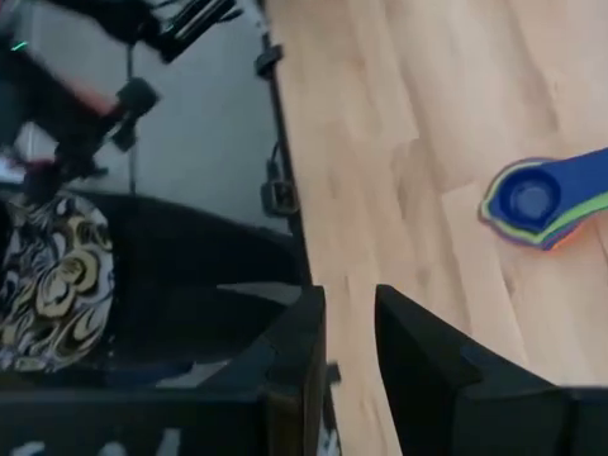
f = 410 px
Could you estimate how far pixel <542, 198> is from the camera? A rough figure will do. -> 34 centimeters, roughly.
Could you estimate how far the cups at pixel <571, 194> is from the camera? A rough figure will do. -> 32 centimeters, roughly.
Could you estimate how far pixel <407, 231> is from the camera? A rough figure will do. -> 48 centimeters, roughly.
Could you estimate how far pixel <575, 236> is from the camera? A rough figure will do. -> 38 centimeters, roughly.
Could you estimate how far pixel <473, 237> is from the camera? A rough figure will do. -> 43 centimeters, roughly.
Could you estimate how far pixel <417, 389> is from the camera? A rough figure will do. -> 8 centimeters, roughly.
